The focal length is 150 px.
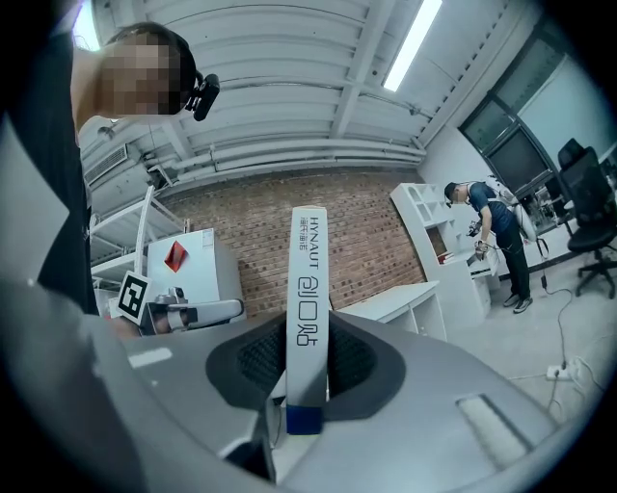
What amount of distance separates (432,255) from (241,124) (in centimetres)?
278.8

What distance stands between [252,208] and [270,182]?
0.442 meters

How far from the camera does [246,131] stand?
1491 millimetres

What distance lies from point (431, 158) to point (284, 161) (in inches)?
104.54

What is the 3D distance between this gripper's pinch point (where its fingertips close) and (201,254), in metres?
0.909

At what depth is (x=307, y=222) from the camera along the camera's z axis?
0.097m

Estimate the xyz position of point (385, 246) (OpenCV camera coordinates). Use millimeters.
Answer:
(933, 60, 1688)

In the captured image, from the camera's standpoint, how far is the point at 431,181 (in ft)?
7.092

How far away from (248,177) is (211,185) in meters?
0.499

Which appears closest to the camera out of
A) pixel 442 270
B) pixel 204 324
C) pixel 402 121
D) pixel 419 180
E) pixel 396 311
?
pixel 204 324

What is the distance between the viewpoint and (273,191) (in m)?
1.715

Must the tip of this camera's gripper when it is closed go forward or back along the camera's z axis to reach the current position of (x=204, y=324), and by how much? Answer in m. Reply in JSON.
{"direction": "forward", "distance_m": 0.049}

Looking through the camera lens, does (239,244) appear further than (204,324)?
Yes

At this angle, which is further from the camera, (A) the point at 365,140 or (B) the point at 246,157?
(A) the point at 365,140

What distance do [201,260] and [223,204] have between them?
1.053 m

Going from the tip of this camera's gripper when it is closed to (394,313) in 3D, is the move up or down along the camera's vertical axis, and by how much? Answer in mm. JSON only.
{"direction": "down", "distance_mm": 430}

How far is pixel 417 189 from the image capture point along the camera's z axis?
1747mm

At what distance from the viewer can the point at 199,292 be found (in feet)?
2.227

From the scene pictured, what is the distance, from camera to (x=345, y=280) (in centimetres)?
146.6

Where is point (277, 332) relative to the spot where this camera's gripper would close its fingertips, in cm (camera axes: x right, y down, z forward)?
(-1.2, 0.1, -3.0)

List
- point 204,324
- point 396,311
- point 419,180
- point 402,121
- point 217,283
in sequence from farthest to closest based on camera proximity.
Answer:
point 419,180 > point 402,121 > point 396,311 > point 217,283 > point 204,324

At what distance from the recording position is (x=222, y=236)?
1.423 m

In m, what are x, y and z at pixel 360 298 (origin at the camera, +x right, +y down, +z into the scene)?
(0.524, 0.606, 1.418)

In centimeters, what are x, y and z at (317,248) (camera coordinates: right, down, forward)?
(0.5, 0.5, 9.4)

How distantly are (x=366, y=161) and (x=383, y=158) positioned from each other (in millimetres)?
393

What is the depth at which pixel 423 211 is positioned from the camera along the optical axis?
1613 millimetres
